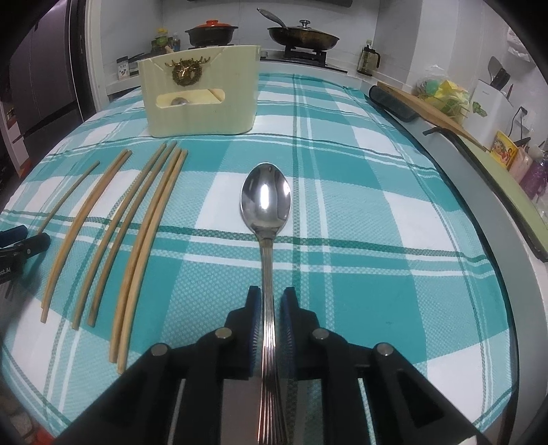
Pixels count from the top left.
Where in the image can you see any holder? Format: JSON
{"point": [202, 103]}
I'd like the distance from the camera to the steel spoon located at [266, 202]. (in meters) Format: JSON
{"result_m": 0.151}
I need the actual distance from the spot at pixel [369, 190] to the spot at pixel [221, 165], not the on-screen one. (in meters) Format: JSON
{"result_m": 0.151}
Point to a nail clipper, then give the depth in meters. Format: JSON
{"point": null, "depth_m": null}
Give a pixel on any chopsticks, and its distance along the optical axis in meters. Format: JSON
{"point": [141, 236], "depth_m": 0.136}
